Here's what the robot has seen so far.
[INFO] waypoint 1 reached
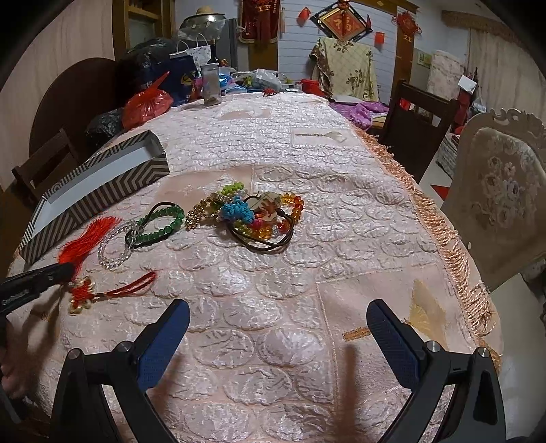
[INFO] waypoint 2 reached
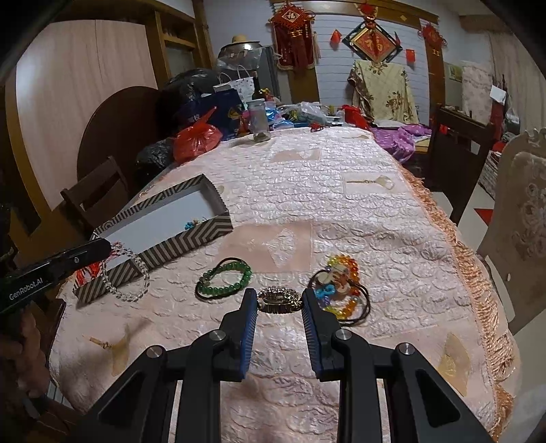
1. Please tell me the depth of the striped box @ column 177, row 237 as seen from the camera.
292 millimetres
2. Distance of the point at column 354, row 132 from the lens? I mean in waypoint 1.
400 millimetres
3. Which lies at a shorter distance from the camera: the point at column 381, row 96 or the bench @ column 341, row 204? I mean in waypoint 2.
the bench @ column 341, row 204
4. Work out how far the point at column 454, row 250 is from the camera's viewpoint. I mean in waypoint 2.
213 millimetres
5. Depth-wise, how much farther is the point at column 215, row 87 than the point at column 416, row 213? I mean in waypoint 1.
404 millimetres
